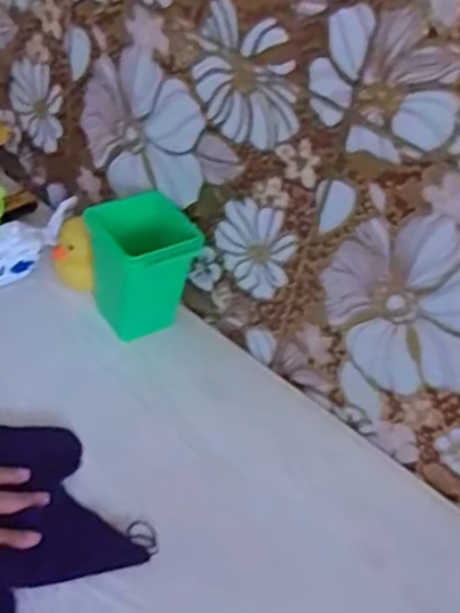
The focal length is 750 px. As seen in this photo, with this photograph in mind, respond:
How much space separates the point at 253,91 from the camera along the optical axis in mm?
604

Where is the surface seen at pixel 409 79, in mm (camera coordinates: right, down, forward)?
(115, -145, 519)

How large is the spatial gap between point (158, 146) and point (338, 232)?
198 mm

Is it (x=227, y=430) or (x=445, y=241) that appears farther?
(x=227, y=430)

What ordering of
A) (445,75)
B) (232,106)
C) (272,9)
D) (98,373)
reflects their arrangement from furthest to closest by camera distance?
(98,373)
(232,106)
(272,9)
(445,75)

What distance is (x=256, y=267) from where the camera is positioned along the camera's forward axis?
2.249 feet

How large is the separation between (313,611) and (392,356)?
0.704 feet

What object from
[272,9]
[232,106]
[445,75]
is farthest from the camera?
[232,106]

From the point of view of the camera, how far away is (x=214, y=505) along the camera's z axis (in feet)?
1.992

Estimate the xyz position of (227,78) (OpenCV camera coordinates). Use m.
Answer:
(-0.004, -0.177, 0.617)

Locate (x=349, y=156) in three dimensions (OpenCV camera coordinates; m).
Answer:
(0.086, -0.107, 0.575)

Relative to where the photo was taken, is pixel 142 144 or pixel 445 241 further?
pixel 142 144

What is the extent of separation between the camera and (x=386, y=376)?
0.639 meters

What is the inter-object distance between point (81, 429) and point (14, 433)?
6.0 centimetres

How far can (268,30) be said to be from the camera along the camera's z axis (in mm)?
574

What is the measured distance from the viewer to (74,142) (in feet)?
2.600

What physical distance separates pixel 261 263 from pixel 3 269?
0.849 feet

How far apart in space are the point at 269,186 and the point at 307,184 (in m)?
0.038

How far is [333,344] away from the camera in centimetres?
66.3

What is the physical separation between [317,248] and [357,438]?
0.180 m

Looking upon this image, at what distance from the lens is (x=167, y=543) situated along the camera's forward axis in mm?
574

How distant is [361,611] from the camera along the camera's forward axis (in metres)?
0.559
